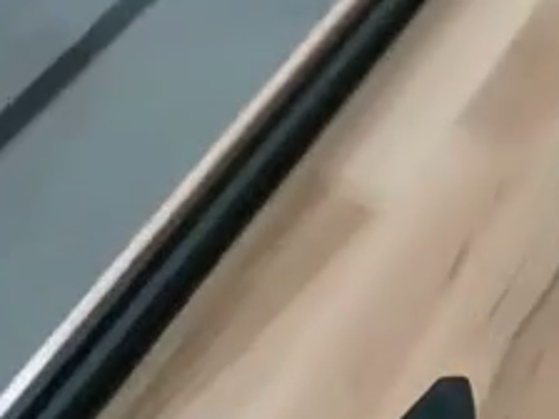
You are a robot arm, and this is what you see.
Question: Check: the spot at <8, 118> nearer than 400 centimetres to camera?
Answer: Yep

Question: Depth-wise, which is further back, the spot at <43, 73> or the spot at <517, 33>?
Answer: The spot at <43, 73>

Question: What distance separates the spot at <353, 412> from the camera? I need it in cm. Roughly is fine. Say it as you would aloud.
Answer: Twenty-seven centimetres

